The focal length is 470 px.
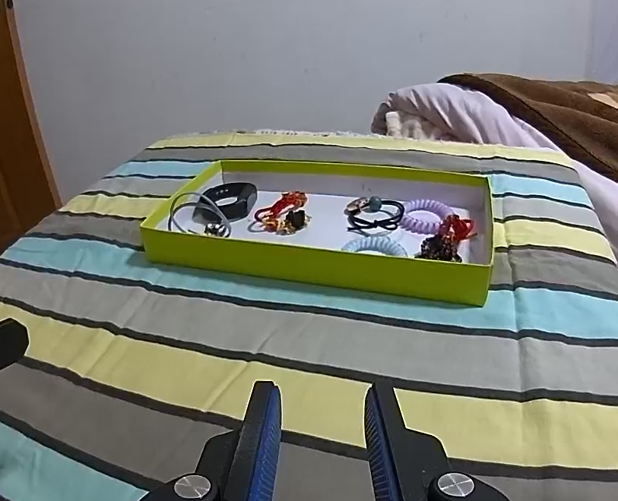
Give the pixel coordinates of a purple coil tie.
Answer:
[429, 215]

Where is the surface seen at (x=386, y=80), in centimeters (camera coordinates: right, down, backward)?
(26.2, -58.7, -151.5)

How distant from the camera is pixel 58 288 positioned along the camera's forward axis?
36.8 cm

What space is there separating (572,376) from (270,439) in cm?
22.5

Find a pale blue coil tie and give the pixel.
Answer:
(375,245)

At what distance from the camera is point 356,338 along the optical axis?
294 millimetres

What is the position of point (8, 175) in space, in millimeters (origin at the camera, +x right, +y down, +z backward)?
(-797, -211, -1050)

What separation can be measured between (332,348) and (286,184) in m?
0.233

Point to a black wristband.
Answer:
(229, 196)

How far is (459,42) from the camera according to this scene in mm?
1491

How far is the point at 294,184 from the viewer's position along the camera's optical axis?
477 millimetres

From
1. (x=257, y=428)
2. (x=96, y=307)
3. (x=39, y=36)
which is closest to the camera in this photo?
(x=257, y=428)

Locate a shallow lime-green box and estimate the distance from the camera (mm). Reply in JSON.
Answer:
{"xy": [314, 270], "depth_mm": 336}

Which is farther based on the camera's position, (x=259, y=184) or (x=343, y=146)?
(x=343, y=146)

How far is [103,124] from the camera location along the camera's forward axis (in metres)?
1.379

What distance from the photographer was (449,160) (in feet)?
1.721

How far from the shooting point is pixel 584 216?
15.83 inches

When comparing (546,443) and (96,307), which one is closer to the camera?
(546,443)

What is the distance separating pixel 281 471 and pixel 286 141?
1.563 ft

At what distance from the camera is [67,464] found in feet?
0.707

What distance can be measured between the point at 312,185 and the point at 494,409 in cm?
30.0
